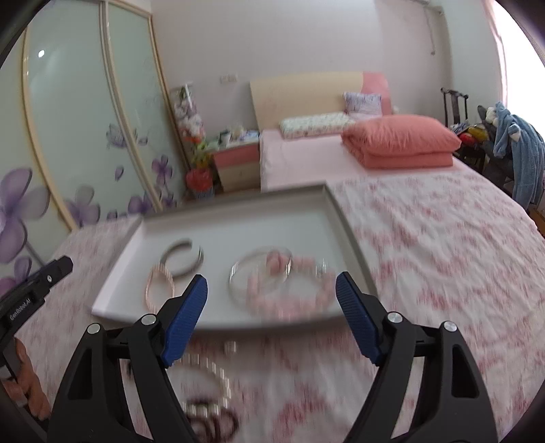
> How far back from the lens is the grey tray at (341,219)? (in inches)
Around 10 inches.
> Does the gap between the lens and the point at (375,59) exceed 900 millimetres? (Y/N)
Y
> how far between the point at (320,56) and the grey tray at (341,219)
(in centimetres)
Just about 222 centimetres.
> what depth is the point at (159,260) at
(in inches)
It's about 11 inches away.
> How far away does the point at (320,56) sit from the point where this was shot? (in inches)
I'd estimate 64 inches.
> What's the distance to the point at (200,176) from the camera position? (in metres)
About 1.92 metres.
